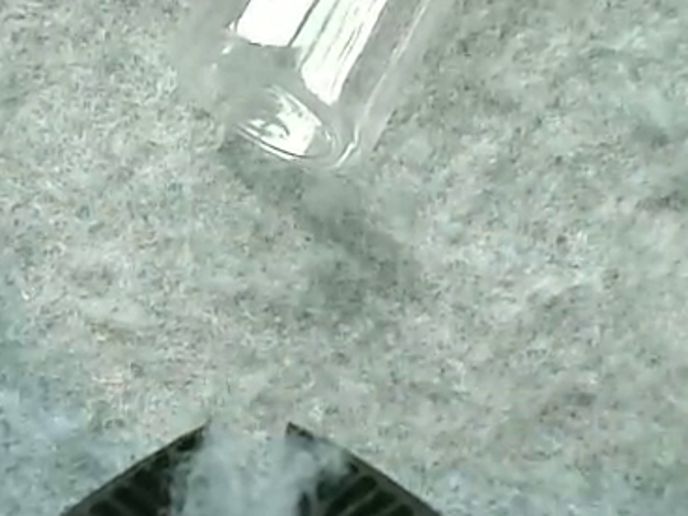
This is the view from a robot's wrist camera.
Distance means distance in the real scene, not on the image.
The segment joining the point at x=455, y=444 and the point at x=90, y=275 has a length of 8.2 cm.
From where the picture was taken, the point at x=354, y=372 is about 16.3 cm away.
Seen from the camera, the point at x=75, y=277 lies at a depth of 17.3 cm.
